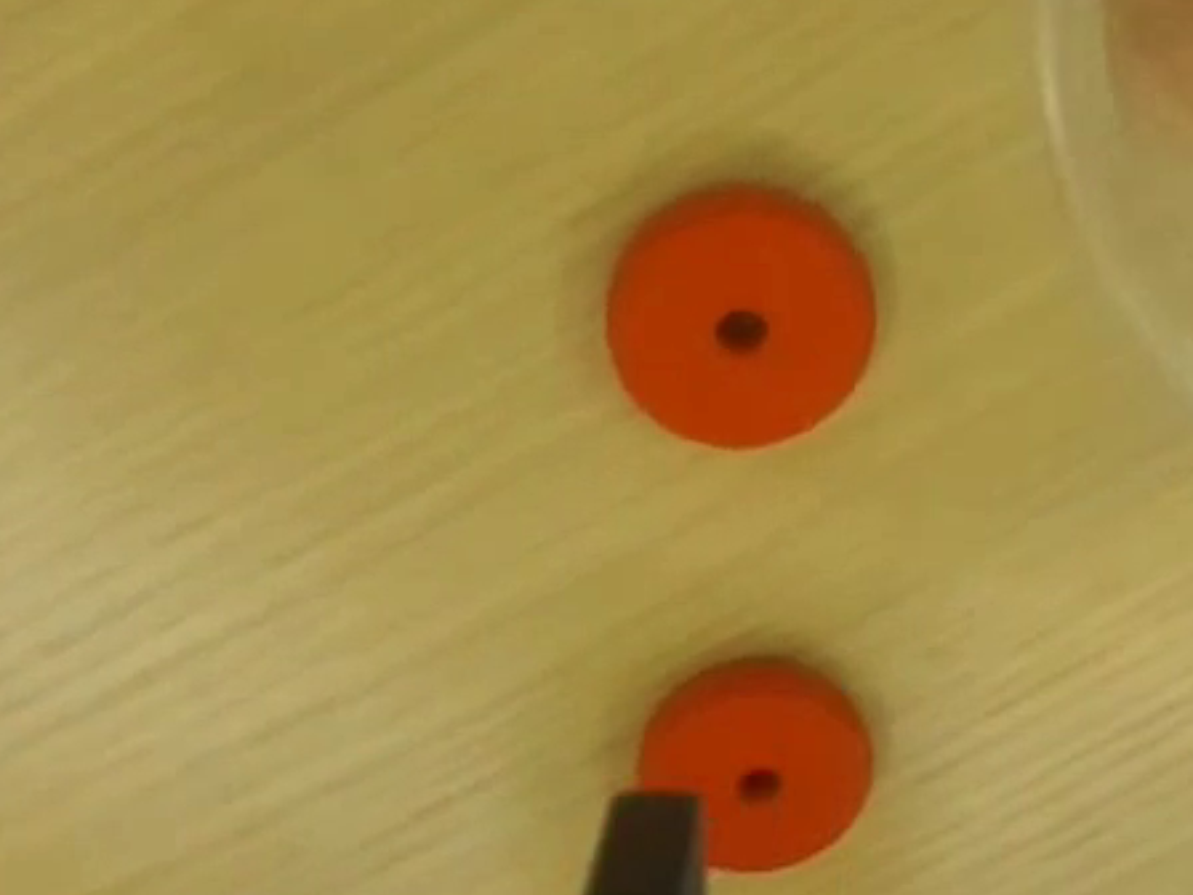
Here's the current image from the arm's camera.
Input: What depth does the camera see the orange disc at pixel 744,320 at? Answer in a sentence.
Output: Measured from the camera, the orange disc at pixel 744,320 is 272 mm away.
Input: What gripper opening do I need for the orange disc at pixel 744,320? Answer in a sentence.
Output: To grasp the orange disc at pixel 744,320, the gripper must open about 36 mm.
